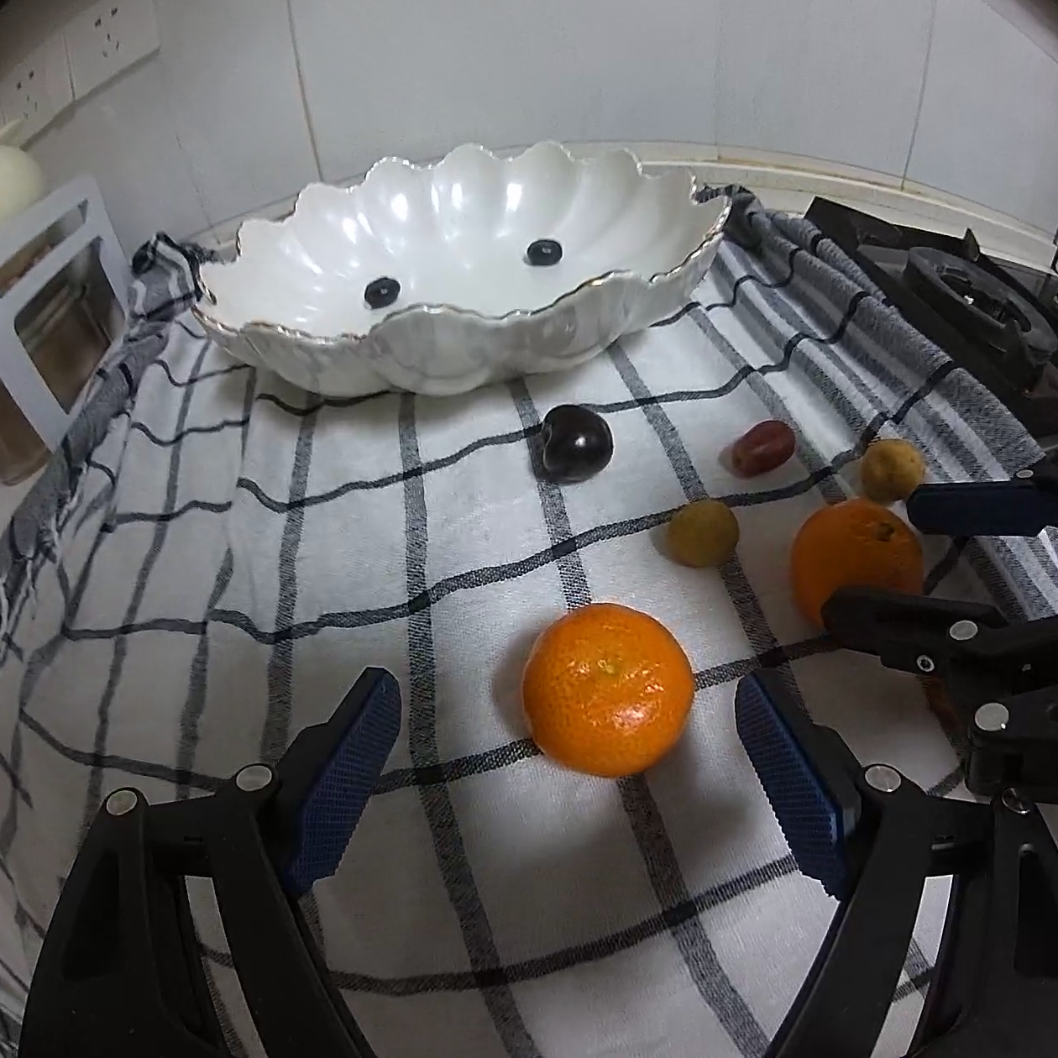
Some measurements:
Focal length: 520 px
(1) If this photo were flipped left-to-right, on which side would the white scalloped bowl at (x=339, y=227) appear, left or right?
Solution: right
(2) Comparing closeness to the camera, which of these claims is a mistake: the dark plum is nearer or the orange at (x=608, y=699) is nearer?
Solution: the dark plum is nearer
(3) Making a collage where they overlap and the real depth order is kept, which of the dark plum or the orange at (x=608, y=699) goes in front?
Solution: the orange
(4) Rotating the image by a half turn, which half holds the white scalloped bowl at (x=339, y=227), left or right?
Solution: right
